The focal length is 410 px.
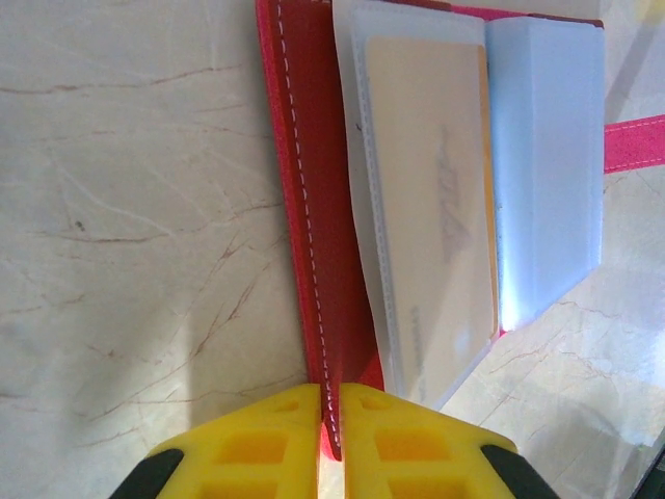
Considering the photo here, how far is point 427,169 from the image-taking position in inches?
3.70

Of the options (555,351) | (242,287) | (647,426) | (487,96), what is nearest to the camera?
(242,287)

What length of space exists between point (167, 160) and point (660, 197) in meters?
0.319

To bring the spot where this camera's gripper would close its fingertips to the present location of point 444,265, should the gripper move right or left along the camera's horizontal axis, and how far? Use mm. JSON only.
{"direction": "right", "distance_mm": 29}

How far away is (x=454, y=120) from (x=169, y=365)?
84 mm

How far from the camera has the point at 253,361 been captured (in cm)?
8.4

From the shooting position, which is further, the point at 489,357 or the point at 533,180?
the point at 489,357

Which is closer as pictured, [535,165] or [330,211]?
[330,211]

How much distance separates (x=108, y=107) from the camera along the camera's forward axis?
0.062 meters

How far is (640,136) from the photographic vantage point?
172 mm

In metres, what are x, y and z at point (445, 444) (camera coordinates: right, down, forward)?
(0.019, 0.031, 0.065)

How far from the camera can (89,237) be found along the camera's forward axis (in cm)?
6.3

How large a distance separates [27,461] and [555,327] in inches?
7.50

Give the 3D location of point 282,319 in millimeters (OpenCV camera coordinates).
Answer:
(-10, 15, 87)

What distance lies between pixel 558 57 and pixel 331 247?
98 millimetres

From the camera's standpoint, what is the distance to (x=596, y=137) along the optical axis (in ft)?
0.494

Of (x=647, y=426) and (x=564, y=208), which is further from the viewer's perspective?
(x=647, y=426)

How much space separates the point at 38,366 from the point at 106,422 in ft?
0.048

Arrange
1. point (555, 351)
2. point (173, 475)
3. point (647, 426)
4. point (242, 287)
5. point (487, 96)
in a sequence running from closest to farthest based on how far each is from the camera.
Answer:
point (173, 475)
point (242, 287)
point (487, 96)
point (555, 351)
point (647, 426)

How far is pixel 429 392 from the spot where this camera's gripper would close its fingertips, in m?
0.027

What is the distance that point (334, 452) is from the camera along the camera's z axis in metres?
0.096

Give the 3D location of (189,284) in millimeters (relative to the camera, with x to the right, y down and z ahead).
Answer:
(-25, 6, 74)

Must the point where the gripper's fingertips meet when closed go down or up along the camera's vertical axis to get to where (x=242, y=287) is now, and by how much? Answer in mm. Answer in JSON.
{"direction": "up", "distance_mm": 28}

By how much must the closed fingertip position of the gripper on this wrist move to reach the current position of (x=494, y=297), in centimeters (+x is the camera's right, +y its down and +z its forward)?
(5.0, -2.1, 3.2)

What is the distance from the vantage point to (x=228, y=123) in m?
0.074

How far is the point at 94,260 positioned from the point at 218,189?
0.94 inches

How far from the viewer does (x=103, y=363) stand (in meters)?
0.066
